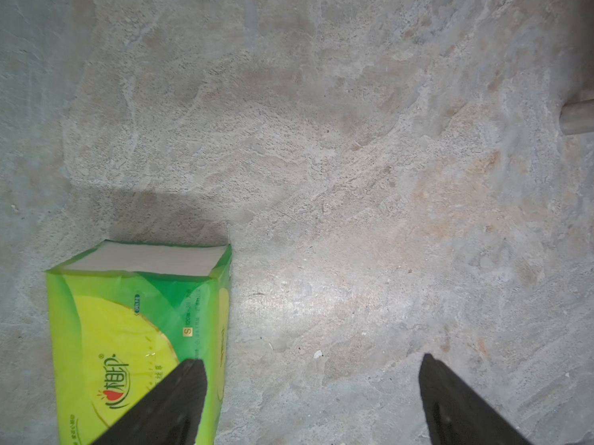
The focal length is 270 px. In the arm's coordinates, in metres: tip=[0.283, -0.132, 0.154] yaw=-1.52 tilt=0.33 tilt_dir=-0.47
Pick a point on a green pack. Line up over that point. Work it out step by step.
Green pack: at (136, 299)
Where the gripper would land: (287, 248)
Gap right in the picture ≈ -0.092 m
Gap up in the picture ≈ -0.005 m
Picture right, in the arm's axes = (cos(yaw), sin(yaw)) = (cos(-1.52), sin(-1.52)) = (0.051, -0.999)
Picture up, in the arm's axes = (-sin(yaw), cos(yaw)) = (0.999, 0.051)
Move = gap right × picture right + gap up × picture up = -0.092 × (0.051, -0.999) + (-0.005) × (0.999, 0.051) = (-0.010, 0.092) m
Target = tip + move = (0.283, -0.132) + (-0.010, 0.092) = (0.273, -0.040) m
Length of the move = √((-0.010)² + 0.092²) = 0.093 m
Lined up before the move (within 0.02 m)? 0.093 ≥ 0.02, so no
